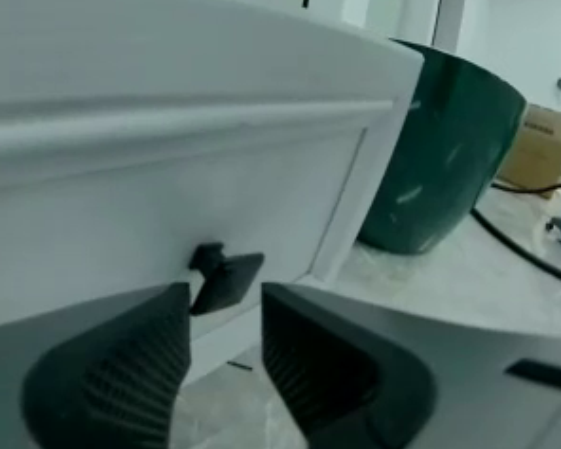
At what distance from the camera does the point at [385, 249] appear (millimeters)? 1040
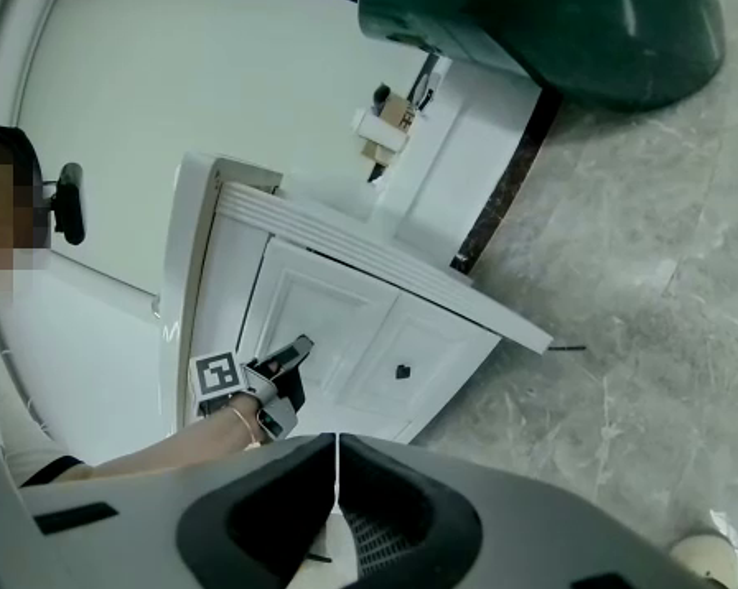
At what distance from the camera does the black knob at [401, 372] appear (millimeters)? 476
